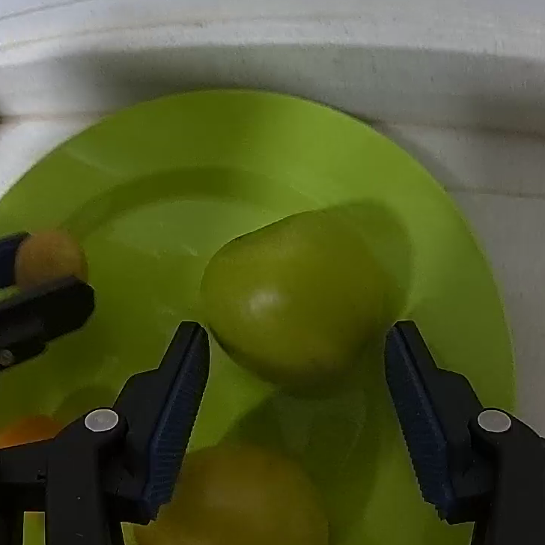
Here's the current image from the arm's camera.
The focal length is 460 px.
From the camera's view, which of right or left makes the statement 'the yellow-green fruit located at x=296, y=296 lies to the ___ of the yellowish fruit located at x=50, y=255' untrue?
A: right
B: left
B
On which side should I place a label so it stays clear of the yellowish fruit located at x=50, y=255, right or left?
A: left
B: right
B
